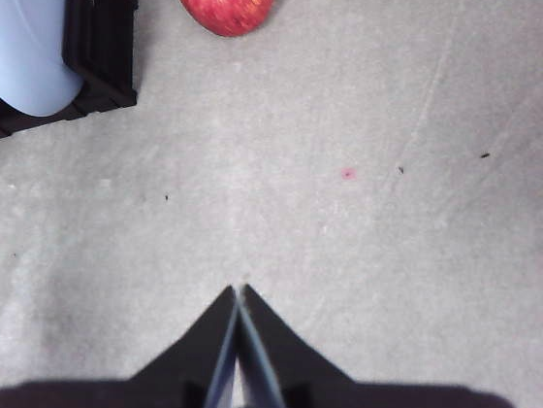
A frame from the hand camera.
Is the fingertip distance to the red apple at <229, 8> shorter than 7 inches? no
